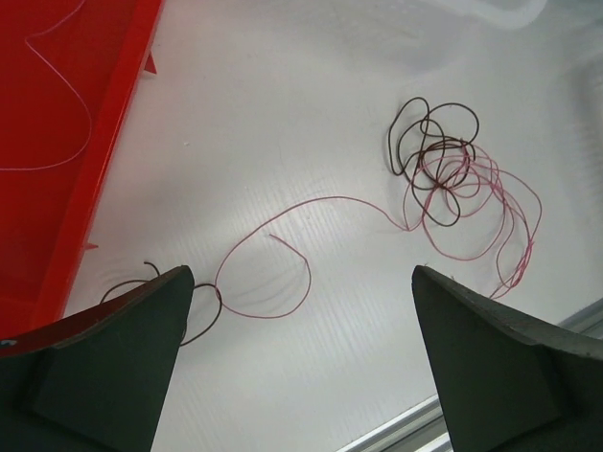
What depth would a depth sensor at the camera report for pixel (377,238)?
About 0.349 m from the camera.

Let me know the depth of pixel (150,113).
Roughly 0.304 m.

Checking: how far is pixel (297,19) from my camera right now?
0.334 m or so.

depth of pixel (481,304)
Maybe 0.102 m.

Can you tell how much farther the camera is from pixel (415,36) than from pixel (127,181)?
Depth difference is 0.063 m.

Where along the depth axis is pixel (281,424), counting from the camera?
Around 0.325 m.

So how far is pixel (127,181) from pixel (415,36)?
~0.295 m

